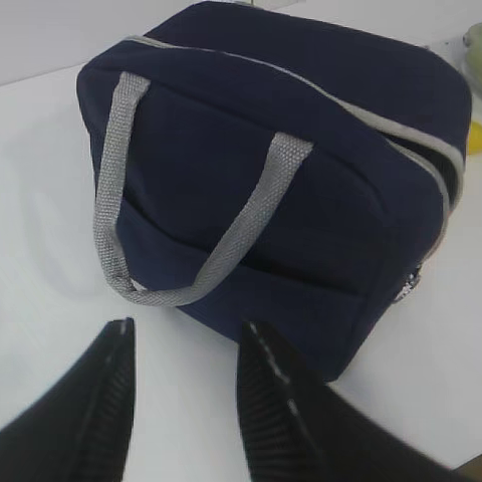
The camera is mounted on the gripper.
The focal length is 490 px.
offset to the bag seen at (279, 170), gripper frame: 1.7in to the right, then 0.8in up, then 4.5in forward
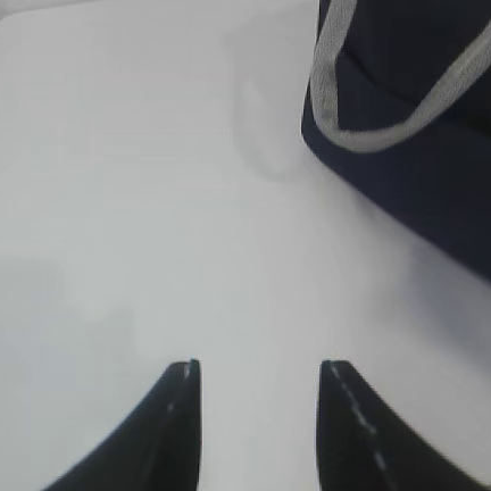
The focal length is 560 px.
offset to the lunch bag seen at (471, 138), gripper frame: 4.7in to the right, then 0.9in up, then 8.6in forward
